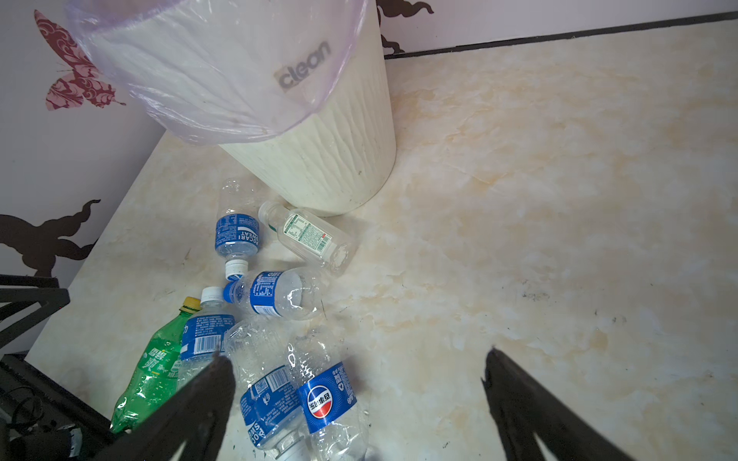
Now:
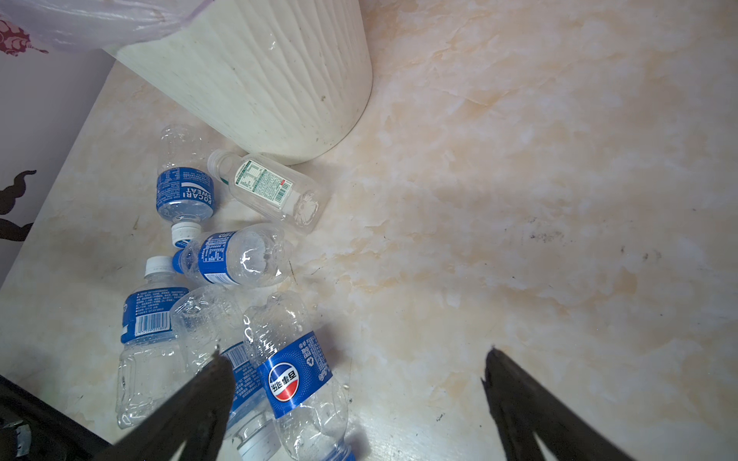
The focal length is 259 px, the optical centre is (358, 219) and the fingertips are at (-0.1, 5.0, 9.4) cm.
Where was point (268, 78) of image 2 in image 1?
[324, 162]
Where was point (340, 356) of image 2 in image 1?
[362, 386]
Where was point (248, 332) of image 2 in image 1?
[291, 357]
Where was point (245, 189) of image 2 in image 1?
[292, 238]
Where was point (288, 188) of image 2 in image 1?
[328, 240]
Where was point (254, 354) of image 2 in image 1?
[296, 376]
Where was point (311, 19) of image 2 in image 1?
[359, 126]
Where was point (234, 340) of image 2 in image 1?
[277, 364]
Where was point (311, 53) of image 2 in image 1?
[356, 145]
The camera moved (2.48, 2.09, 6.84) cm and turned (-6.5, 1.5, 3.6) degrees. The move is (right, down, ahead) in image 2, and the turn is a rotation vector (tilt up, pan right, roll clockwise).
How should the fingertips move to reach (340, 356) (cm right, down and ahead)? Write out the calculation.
Match in image 1: (362, 386)
Lens distortion: small
Corrected for the turn = (362, 386) rotated by (6.5, -1.5, -3.6) degrees = (364, 347)
Parallax in x = 364 − 340 = 24 px
Pixels from centre = 364 − 358 = 6 px
Depth = (focal length × move right − pixels from centre × move ahead) / parallax = (259 × 2.48 − 6 × 6.84) / 24 = (642.32 − 41.04) / 24 = 601.28 / 24 = 25.1 cm
Right of the camera ≈ -1.7 cm
Down from the camera ≈ 12.6 cm
From the fingertips = (right, down, depth) − fingertips = (-1.7, 12.6, 25.1) − (-0.1, 5.0, 9.4) = (-1.6, 7.6, 15.7) cm
Between the fingers? no
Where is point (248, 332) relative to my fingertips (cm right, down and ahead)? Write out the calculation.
Match in image 1: (291, 357)
Lens distortion: small
Corrected for the turn = (291, 357) rotated by (6.5, -1.5, -3.6) degrees = (295, 326)
Parallax in x = 295 − 248 = 47 px
Pixels from centre = 295 − 358 = -63 px
Depth = (focal length × move right − pixels from centre × move ahead) / parallax = (259 × 2.48 − (-63) × 6.84) / 47 = (642.32 − (-430.92)) / 47 = 1073.24 / 47 = 22.8 cm
Right of the camera ≈ -9.7 cm
Down from the camera ≈ 9.3 cm
From the fingertips = (right, down, depth) − fingertips = (-9.7, 9.3, 22.8) − (-0.1, 5.0, 9.4) = (-9.6, 4.3, 13.4) cm
Between the fingers? no
